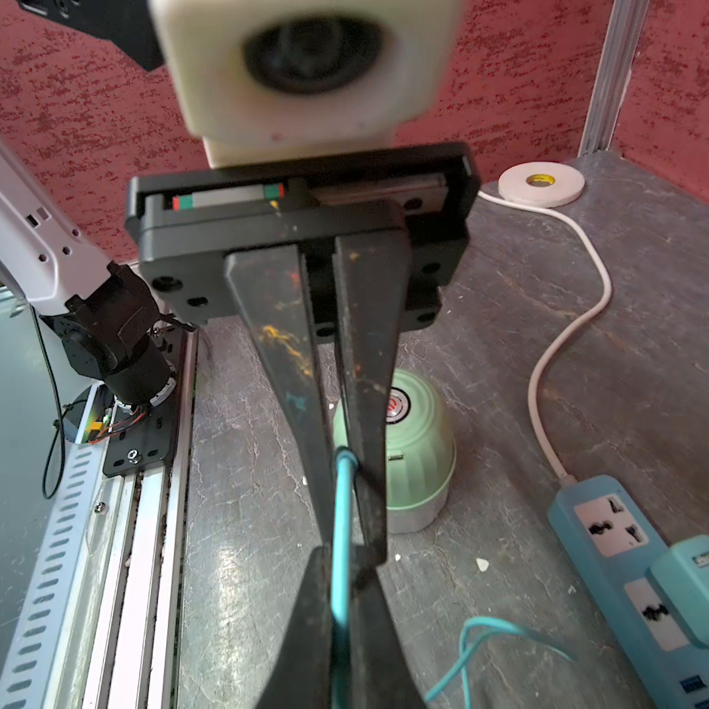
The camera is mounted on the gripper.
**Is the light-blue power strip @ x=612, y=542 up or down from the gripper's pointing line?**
Down.

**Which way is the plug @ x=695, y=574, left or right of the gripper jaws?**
Right.

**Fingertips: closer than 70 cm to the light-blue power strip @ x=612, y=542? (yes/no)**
Yes.

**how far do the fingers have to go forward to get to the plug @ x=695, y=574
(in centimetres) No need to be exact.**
8 cm.

